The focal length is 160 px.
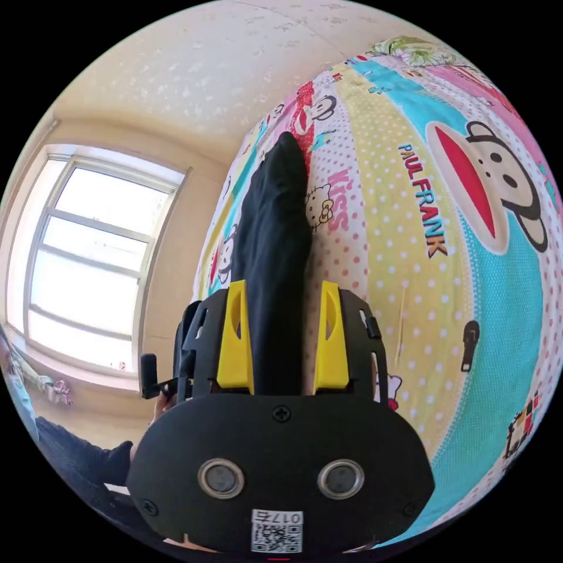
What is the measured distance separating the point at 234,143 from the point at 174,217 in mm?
680

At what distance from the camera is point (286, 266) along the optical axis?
0.183 m

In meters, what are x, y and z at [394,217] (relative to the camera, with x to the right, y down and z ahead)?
(0.114, -0.073, 0.135)

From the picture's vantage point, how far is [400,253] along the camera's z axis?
0.128 metres

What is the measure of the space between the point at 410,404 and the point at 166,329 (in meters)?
1.217

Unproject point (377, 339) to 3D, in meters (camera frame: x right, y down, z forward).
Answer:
(0.050, 0.027, 0.076)

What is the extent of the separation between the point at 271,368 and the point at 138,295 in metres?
1.204

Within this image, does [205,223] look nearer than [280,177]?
No

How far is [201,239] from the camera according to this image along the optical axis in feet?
3.493

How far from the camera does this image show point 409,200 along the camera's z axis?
124mm

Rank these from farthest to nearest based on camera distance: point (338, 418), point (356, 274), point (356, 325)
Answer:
point (356, 274) > point (356, 325) > point (338, 418)

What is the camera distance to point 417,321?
10.7 cm

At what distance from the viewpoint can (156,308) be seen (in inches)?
34.72

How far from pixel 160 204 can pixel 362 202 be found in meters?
1.482

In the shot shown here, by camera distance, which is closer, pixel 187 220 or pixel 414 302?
pixel 414 302

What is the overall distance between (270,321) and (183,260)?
1074 millimetres

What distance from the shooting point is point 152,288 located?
0.869 meters

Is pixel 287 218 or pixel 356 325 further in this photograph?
pixel 287 218

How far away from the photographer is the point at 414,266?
11.7 cm

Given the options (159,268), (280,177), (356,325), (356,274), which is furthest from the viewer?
(159,268)

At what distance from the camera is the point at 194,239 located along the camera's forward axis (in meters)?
1.027

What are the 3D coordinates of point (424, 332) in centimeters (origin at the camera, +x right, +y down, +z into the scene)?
(11.5, 3.5, 10.1)

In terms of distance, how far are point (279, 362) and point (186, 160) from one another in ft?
4.790
